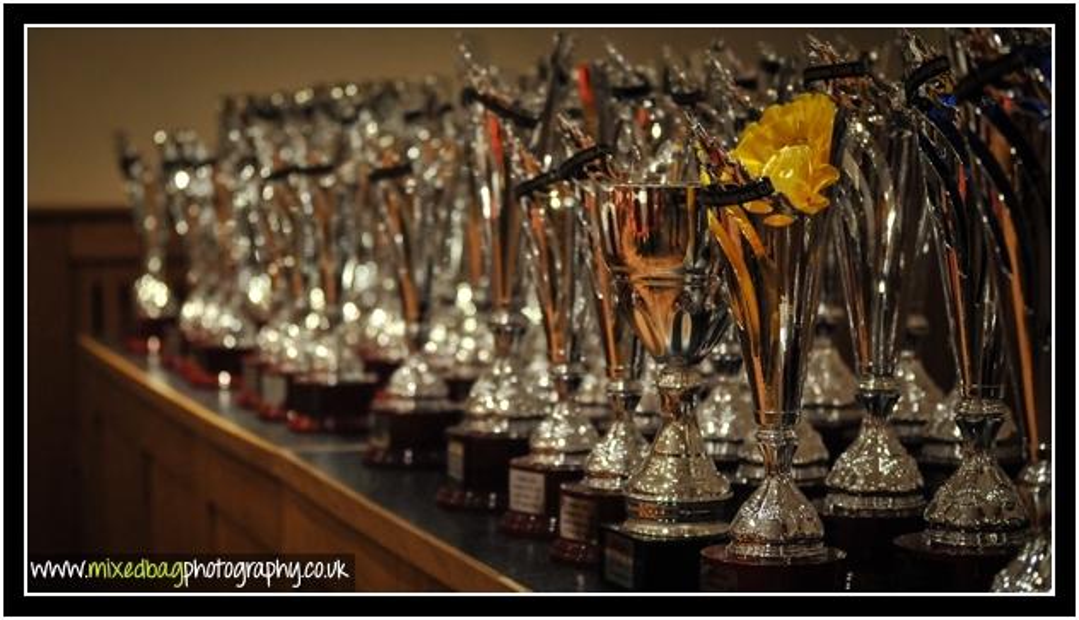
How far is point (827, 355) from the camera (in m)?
2.581
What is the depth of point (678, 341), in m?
1.937
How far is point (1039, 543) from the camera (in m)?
1.597
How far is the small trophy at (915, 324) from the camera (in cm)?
251.4
